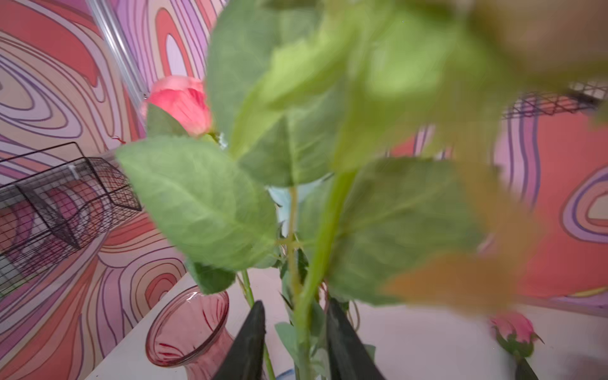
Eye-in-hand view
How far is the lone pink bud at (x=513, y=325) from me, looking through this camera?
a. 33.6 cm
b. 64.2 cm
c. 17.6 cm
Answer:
a. 33.6 cm
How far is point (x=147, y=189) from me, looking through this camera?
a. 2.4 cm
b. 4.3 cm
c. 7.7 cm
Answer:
c. 7.7 cm
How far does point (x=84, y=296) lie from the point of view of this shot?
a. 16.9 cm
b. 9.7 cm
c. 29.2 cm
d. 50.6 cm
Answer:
d. 50.6 cm
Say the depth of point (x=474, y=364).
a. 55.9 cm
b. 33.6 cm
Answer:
b. 33.6 cm
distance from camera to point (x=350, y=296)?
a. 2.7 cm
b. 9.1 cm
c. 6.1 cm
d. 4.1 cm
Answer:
b. 9.1 cm
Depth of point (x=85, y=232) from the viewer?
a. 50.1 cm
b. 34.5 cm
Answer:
a. 50.1 cm
